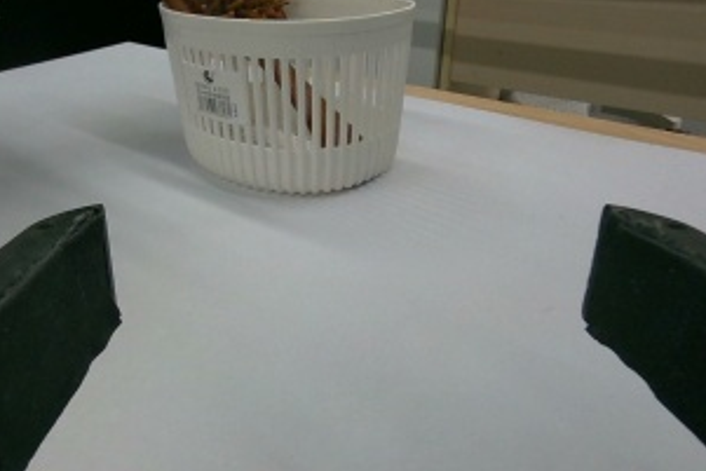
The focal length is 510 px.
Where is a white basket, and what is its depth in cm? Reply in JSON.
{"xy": [289, 85], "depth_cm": 27.1}
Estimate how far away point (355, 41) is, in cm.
26.2
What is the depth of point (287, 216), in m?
0.284
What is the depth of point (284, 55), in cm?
26.1
